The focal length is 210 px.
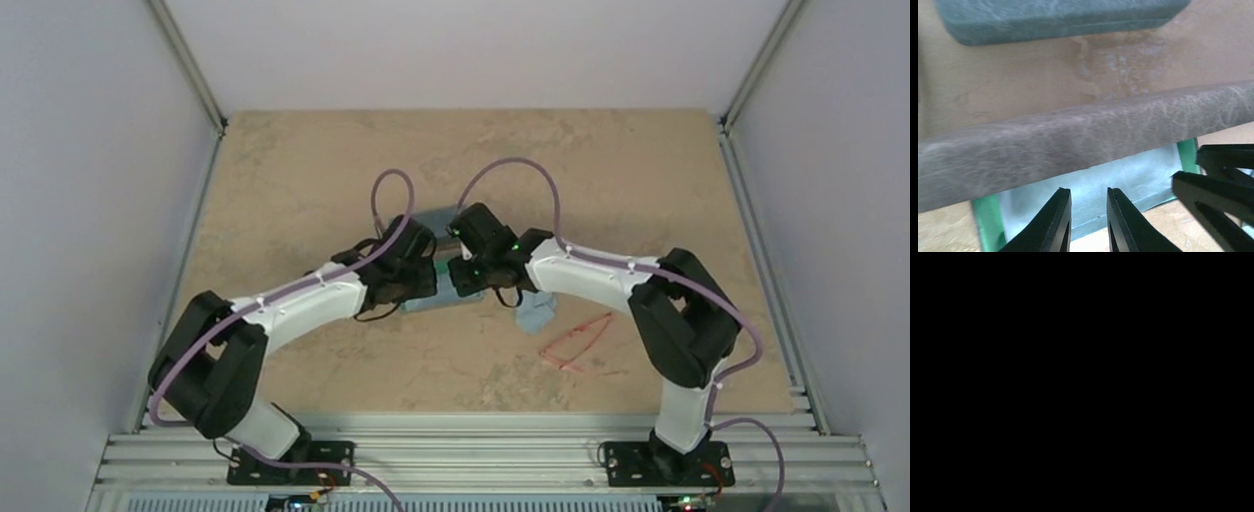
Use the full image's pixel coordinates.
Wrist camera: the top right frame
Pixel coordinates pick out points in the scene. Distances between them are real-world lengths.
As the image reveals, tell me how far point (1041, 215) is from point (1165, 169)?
0.123m

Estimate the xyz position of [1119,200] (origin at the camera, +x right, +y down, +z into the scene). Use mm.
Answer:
(12, 28, 77)

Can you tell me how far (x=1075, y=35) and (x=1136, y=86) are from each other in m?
0.061

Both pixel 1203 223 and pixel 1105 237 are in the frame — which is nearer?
pixel 1203 223

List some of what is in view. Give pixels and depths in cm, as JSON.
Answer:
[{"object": "open grey case", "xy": [1076, 138], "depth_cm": 6.3}, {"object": "light blue cloth", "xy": [1117, 176], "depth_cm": 15.4}, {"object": "closed blue-grey case", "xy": [1060, 18], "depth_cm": 11.7}]

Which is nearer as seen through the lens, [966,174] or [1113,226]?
[966,174]

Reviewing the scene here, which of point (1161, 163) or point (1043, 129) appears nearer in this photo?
point (1043, 129)

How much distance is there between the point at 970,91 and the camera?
131 mm

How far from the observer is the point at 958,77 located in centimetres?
12.9

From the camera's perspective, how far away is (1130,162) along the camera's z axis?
0.516 ft

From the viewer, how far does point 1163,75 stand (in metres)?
0.173

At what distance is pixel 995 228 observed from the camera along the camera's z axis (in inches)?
4.98

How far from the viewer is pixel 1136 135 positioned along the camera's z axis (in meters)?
0.070

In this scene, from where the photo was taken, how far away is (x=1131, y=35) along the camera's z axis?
16.5cm

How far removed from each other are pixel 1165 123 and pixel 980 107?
114 mm

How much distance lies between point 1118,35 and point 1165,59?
0.152ft

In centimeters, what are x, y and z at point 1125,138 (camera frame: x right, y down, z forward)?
(1.3, 0.4, 6.8)

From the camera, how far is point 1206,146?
113 millimetres
